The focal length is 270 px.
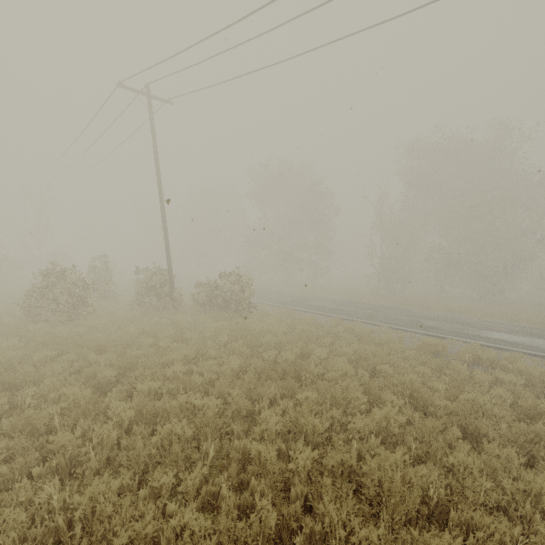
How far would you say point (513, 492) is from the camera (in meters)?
4.10

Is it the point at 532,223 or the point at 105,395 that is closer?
the point at 105,395

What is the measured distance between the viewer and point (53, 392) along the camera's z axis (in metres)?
6.18

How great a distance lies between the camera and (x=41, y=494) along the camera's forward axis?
12.3 ft

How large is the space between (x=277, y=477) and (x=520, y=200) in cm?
3272

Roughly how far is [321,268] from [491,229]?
17943 mm

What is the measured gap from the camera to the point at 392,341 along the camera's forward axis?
11.8 meters

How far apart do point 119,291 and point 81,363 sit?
16921mm

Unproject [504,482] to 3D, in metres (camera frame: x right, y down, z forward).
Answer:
(3.54, 3.20, 4.16)

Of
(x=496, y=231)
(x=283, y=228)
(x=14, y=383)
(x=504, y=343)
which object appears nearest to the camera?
(x=14, y=383)

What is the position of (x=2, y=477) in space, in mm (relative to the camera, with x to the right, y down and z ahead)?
(-4107, 3121, 4152)

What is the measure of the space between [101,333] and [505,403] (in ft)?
43.8

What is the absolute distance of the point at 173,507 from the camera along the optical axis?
12.1 feet

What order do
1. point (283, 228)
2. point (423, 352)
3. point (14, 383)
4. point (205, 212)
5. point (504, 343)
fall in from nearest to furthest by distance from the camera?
point (14, 383) < point (423, 352) < point (504, 343) < point (283, 228) < point (205, 212)

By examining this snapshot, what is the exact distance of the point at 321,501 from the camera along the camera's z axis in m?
3.78

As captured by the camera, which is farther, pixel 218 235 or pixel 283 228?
pixel 218 235

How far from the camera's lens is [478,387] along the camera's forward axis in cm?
759

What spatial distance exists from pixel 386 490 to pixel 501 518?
146 cm

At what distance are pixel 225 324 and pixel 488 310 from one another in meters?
20.8

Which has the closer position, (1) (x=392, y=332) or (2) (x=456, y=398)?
(2) (x=456, y=398)

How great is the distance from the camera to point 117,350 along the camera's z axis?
9.12m

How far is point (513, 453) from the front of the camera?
15.4 ft
